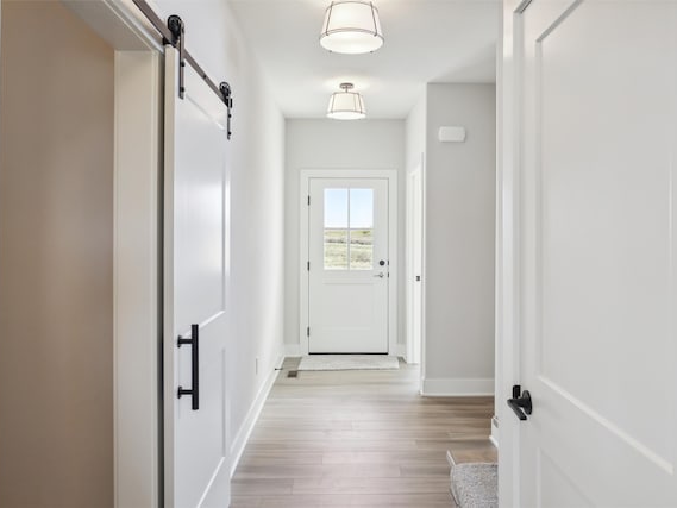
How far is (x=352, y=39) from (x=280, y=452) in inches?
95.2

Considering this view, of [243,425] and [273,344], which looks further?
[273,344]

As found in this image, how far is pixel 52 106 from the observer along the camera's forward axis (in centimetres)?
182

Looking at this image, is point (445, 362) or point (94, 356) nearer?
point (94, 356)

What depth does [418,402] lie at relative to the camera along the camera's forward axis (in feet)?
14.0

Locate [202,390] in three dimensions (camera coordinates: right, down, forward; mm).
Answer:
(-522, 527, 2040)

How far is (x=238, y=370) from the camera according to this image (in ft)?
10.7

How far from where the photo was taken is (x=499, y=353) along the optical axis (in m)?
3.27

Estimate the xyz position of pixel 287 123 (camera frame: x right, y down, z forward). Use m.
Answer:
(-0.58, -1.48, 5.96)

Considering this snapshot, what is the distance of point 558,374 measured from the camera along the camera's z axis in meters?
1.26

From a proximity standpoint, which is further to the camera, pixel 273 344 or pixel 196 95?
pixel 273 344

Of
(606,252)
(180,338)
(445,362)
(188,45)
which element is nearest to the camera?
(606,252)

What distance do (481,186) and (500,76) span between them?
1.43 metres

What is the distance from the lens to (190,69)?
1.91m

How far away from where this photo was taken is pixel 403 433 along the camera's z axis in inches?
140

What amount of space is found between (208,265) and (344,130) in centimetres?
407

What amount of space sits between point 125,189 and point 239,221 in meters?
1.61

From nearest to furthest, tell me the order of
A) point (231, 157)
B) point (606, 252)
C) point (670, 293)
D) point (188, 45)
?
point (670, 293), point (606, 252), point (188, 45), point (231, 157)

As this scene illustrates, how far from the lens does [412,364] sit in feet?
18.3

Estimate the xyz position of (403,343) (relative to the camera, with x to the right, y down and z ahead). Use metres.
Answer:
(0.75, 1.02, 6.01)

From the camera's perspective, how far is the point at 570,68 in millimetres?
1191

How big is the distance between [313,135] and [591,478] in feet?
17.3

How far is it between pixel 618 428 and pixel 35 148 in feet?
6.20
